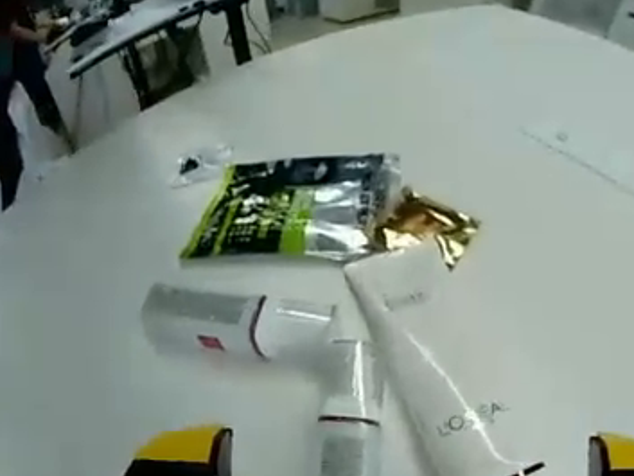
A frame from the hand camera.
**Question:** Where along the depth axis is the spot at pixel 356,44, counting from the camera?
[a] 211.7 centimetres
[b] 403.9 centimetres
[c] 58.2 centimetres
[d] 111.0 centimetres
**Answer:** c

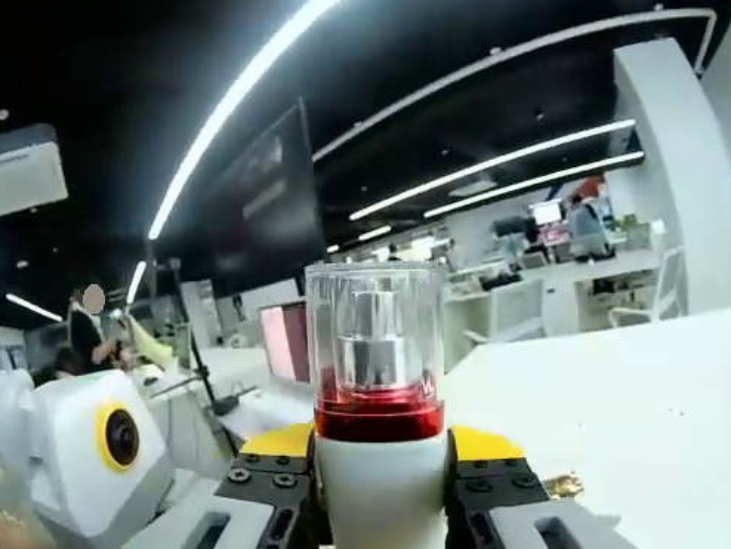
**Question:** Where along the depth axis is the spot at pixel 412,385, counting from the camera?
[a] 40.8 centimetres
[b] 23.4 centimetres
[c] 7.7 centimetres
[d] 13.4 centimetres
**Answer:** c

